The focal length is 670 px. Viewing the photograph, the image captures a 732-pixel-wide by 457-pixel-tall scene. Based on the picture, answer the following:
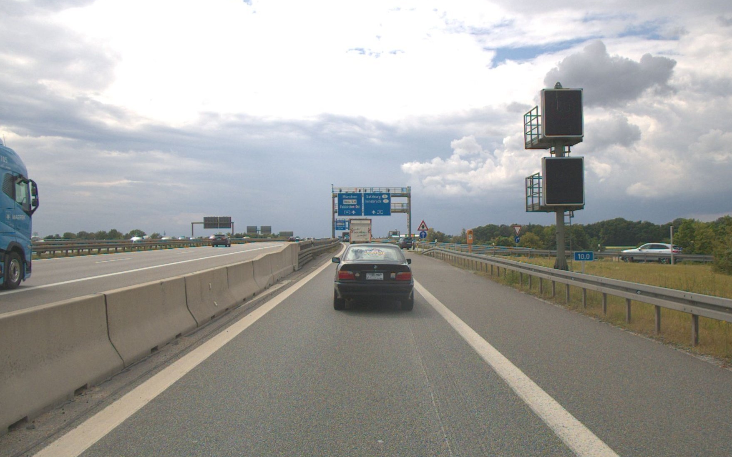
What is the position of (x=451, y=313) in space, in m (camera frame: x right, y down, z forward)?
(1.72, 1.64, 13.49)

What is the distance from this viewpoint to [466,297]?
17.1 metres

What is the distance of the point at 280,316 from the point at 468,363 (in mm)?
5425

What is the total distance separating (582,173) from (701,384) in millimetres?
16527

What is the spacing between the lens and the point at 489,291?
19.3 meters

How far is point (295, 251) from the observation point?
29.2m

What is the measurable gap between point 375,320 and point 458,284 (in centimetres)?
1004

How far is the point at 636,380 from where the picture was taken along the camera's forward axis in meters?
7.23

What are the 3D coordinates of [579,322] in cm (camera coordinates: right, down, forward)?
(397, 166, 1246)

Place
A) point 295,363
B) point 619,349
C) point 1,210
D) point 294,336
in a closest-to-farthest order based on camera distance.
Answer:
point 295,363 < point 619,349 < point 294,336 < point 1,210

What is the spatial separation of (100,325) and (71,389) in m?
1.25

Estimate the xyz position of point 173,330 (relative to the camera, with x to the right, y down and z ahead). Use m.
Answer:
(-2.79, 1.41, 9.79)

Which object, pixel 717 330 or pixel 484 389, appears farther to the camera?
pixel 717 330

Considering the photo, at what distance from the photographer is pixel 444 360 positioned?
839 cm

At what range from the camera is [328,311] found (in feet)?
44.9

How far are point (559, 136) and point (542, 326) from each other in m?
13.1

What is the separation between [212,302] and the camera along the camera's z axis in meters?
12.7

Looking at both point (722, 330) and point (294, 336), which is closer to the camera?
point (294, 336)

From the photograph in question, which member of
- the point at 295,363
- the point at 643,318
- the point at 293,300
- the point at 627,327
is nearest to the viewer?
the point at 295,363

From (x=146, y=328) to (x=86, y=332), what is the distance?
73.7 inches

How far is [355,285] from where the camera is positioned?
12.7 meters

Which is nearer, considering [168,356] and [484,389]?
[484,389]

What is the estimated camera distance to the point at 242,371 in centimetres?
757
